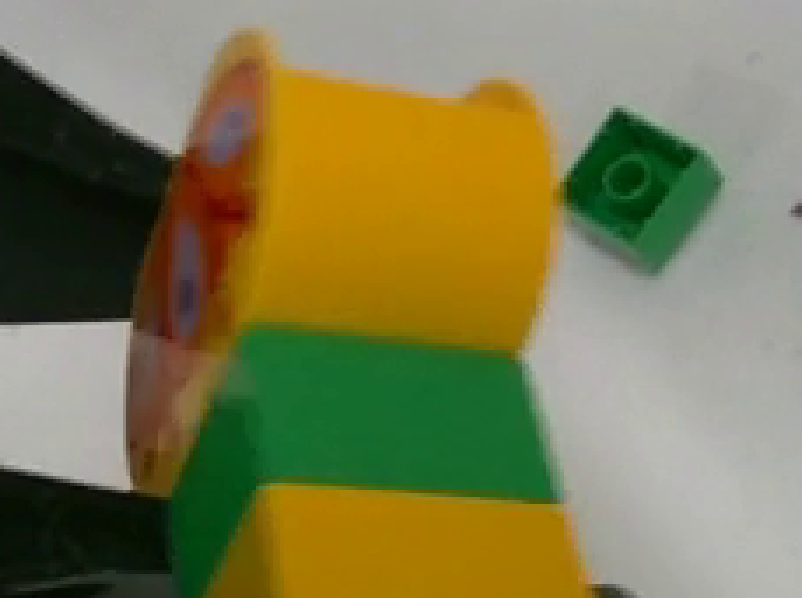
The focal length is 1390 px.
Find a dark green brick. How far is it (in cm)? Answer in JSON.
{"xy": [313, 407], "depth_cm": 13.6}
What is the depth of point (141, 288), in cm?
18.2
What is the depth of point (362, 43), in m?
0.464
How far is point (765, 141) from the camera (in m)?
0.378
